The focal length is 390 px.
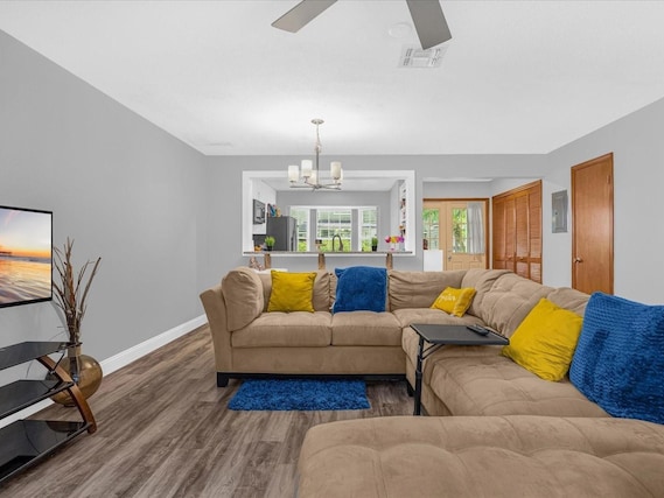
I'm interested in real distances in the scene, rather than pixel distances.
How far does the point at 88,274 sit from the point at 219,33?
7.49ft

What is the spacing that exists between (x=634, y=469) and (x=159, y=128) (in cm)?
499

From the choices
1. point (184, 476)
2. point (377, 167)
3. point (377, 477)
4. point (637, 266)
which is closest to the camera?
point (377, 477)

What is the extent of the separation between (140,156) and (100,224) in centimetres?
102

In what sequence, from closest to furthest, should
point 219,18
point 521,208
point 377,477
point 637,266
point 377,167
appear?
point 377,477, point 219,18, point 637,266, point 377,167, point 521,208

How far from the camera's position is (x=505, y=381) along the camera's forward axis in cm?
183

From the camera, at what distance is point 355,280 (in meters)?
3.82

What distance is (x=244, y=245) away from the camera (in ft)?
19.6

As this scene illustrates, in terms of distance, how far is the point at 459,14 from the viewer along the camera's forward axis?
7.79ft

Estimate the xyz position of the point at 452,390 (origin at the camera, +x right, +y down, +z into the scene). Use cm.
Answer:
(62, 72, 195)

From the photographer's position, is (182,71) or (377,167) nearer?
(182,71)

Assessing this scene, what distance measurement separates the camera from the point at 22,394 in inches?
85.4

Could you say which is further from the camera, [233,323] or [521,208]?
[521,208]

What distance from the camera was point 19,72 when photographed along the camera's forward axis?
2.74 meters

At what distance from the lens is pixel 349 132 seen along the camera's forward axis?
480 cm

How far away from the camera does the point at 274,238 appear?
6377mm

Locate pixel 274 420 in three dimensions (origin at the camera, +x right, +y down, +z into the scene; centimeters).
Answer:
(-38, 114, 257)

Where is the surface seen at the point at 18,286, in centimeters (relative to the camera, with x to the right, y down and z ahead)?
(-196, 23, 249)

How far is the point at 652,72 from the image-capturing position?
3.14 metres

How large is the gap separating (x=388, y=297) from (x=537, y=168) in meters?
3.66

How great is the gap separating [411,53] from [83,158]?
2804 mm

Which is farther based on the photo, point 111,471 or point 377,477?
point 111,471

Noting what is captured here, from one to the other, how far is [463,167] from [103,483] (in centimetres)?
556
